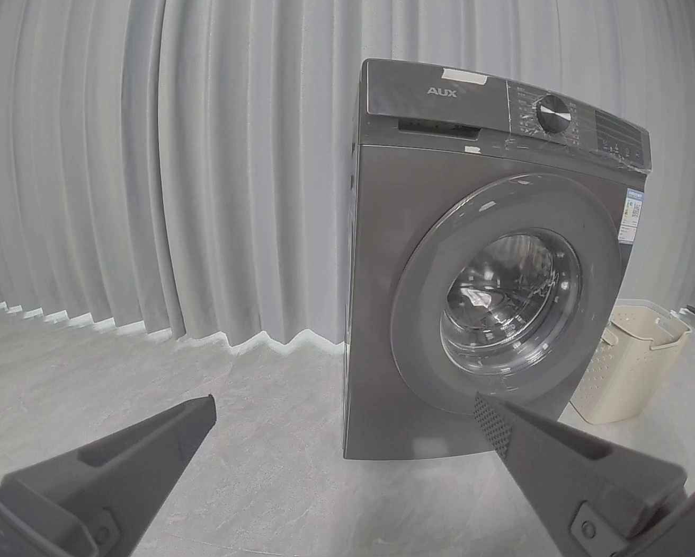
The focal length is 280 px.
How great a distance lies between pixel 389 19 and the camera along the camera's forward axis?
643 millimetres

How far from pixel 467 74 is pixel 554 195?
0.24 m

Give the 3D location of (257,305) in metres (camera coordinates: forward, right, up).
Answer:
(1.082, -0.366, -0.113)

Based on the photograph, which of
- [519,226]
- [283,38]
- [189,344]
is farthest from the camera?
[189,344]

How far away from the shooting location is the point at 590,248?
16.78 inches

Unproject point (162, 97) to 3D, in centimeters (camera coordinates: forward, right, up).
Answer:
(67.6, -60.5, 58.6)

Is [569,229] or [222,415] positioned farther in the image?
[222,415]

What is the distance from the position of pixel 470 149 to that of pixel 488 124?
4.5 centimetres

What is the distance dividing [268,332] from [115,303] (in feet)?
2.33

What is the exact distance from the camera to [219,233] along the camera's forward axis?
2.925 feet

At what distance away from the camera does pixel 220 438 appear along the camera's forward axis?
66.8 centimetres

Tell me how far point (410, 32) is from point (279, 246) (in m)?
0.84

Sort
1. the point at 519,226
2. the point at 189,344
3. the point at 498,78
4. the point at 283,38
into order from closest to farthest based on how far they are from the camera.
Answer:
the point at 498,78 → the point at 519,226 → the point at 283,38 → the point at 189,344

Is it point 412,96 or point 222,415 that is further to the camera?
point 222,415

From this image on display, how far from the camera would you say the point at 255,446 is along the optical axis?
2.174 feet

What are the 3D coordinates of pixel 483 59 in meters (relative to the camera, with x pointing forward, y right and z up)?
(0.700, 0.467, 0.724)

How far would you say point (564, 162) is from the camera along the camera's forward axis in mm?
354

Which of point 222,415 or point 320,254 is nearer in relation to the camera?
point 222,415

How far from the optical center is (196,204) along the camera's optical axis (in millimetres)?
885

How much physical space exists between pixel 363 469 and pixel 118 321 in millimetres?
1174

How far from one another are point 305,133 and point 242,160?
24.2 cm

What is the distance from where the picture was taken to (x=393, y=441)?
1.965 ft

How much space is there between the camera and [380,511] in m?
0.52
